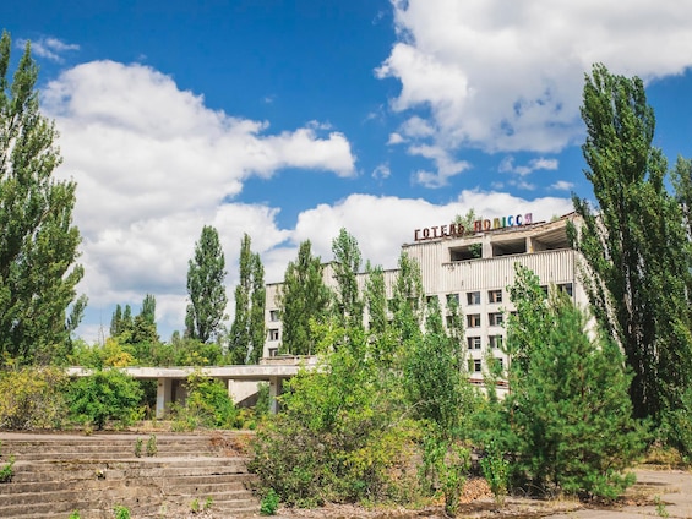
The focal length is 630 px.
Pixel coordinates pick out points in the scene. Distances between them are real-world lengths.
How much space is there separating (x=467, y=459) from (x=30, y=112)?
18.3 m

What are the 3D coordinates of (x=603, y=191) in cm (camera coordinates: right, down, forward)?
(938, -248, 2331)

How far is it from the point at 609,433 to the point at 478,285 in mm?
31252

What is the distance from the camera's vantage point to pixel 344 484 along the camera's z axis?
12.6 metres

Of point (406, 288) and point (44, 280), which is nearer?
point (44, 280)

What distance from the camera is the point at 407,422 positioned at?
1395 centimetres

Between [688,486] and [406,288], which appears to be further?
[406,288]

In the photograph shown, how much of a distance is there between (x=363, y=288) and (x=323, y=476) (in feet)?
107

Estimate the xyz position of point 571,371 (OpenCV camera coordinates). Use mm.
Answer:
(4680, 2329, 13266)

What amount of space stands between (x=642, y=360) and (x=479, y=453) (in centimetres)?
780

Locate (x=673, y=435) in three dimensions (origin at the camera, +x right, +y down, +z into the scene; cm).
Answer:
(1050, 565, 2057)

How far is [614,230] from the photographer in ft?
75.7

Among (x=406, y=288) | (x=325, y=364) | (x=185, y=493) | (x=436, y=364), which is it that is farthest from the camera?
(x=406, y=288)

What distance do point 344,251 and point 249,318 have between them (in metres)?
9.72

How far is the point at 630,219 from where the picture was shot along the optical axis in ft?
73.6

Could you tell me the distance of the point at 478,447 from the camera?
682 inches

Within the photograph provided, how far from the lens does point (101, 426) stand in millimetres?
20403

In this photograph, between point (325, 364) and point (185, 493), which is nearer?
point (185, 493)

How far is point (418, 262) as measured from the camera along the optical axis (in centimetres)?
4556

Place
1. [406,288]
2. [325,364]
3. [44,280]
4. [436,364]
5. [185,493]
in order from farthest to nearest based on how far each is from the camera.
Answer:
[406,288] > [44,280] > [436,364] > [325,364] > [185,493]

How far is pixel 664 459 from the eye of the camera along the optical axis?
21601mm

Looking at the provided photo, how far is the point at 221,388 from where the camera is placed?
27.9m

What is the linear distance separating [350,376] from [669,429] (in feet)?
41.8
